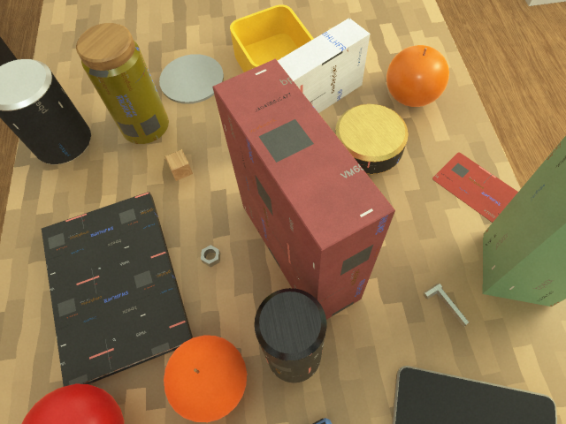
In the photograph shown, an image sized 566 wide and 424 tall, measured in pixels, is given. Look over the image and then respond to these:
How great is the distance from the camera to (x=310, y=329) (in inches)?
12.54

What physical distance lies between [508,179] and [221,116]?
35.3cm

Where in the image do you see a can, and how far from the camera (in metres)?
(42, 112), 0.484 metres

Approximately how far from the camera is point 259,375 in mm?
433

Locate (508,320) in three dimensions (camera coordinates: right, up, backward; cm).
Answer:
(22.7, -10.9, -44.7)

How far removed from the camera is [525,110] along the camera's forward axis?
1.360m

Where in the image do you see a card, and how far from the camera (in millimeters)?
(475,186), 519 millimeters

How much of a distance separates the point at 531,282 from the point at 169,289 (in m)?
0.353

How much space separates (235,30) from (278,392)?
463 mm

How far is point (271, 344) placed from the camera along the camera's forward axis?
31.5cm

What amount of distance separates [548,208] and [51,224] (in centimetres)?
49.7

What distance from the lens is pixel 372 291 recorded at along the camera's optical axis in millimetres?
467

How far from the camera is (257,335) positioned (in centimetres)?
32.1

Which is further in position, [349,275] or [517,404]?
[517,404]

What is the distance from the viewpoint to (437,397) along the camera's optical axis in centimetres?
40.9

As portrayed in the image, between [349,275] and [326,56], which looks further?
[326,56]

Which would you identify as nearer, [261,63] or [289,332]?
[289,332]

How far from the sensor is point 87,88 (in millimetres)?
619

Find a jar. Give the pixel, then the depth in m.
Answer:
(123, 81), 0.471 m

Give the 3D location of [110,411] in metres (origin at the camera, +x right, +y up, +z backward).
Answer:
(-0.145, -0.169, -0.376)
